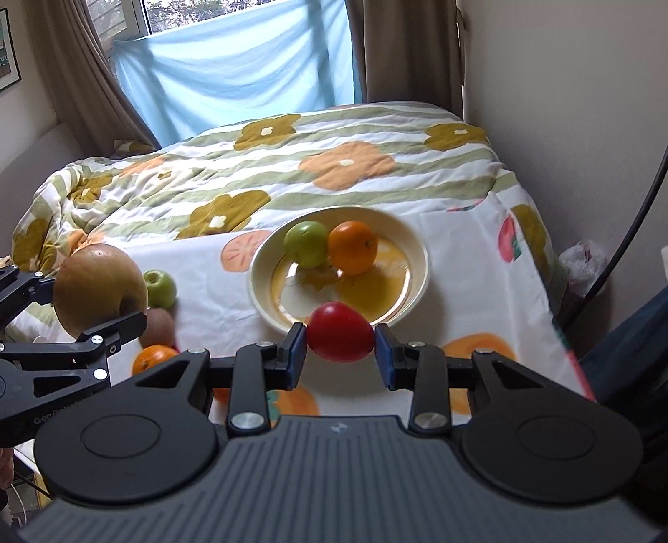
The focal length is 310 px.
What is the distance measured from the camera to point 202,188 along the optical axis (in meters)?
0.978

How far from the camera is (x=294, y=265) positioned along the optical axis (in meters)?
0.377

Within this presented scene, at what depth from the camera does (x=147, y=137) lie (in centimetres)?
148.2

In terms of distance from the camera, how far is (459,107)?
1301mm

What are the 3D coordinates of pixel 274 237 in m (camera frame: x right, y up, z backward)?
(-0.079, 0.025, -0.381)

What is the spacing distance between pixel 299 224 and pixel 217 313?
14.6 centimetres

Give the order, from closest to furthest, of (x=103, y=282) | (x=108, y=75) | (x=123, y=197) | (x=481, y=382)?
(x=481, y=382)
(x=103, y=282)
(x=123, y=197)
(x=108, y=75)

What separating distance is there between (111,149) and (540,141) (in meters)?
2.150

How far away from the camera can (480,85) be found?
3.557 ft

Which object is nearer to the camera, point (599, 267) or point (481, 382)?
point (481, 382)

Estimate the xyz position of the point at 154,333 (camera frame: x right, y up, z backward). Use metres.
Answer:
(-0.207, -0.086, -0.301)

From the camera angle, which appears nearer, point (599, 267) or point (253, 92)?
point (599, 267)

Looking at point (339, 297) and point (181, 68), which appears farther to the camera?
point (181, 68)

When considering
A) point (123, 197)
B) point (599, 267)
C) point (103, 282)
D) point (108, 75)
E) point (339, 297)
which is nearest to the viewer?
point (103, 282)

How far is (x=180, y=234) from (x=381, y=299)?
2.331 ft

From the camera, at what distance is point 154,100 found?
1.374 metres

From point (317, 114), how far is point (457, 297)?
1082 millimetres

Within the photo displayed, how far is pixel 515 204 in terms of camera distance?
0.637m

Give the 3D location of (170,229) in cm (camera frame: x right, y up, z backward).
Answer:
(-50.4, 8.5, -84.2)

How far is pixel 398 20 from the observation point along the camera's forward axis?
3.495ft

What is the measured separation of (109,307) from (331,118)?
1.167 meters

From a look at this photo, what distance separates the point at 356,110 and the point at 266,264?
101.8 cm

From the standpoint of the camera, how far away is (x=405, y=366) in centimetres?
9.7
